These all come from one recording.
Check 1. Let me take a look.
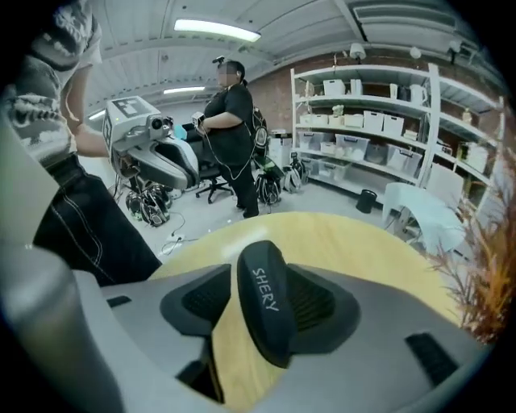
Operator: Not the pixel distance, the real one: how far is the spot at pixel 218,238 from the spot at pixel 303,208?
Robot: Straight line: 1.42 m.
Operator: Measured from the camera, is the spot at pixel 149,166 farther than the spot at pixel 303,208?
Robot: No
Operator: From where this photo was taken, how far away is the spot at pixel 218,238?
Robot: About 0.25 m.
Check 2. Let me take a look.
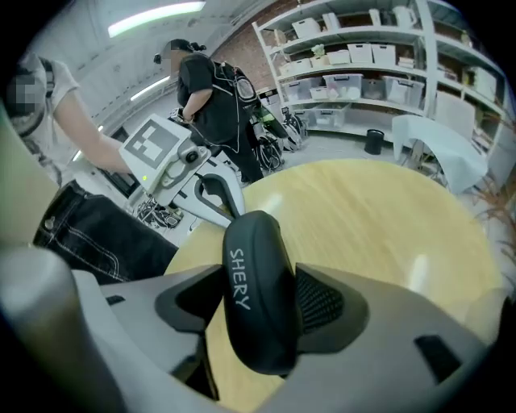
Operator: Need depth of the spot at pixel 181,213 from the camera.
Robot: Maybe 1.54 m.
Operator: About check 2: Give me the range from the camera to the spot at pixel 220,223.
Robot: 0.16 m, roughly.
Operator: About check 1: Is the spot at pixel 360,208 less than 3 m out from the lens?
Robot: Yes
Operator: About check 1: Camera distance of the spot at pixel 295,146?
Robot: It's roughly 1.98 m from the lens.
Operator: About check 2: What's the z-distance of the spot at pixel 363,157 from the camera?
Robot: It's about 1.11 m away.
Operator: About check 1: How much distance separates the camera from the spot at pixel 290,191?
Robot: Estimated at 1.83 m.
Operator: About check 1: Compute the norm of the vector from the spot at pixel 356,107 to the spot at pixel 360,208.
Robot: Straight line: 1.57 m.
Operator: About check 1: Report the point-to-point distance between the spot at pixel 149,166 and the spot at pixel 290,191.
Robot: I'd say 1.83 m.
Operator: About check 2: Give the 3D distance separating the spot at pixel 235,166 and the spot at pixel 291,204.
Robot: I'd say 1.89 m.
